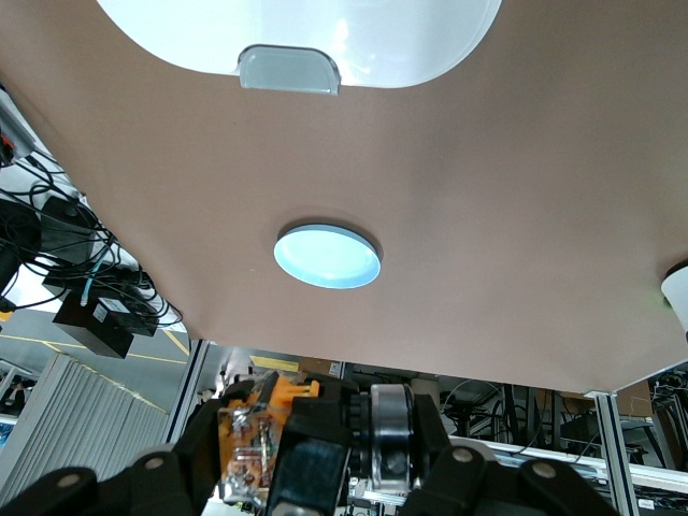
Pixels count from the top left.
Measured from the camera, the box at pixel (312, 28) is 243 mm away.
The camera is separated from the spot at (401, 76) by 262 mm.
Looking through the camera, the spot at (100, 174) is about 635 mm away.
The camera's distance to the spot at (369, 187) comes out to 575 mm.
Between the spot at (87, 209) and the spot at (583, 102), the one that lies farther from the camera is the spot at (87, 209).
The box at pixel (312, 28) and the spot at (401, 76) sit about 62 mm from each other.
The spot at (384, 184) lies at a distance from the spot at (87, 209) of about 554 mm.
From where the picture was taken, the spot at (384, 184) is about 564 mm away.
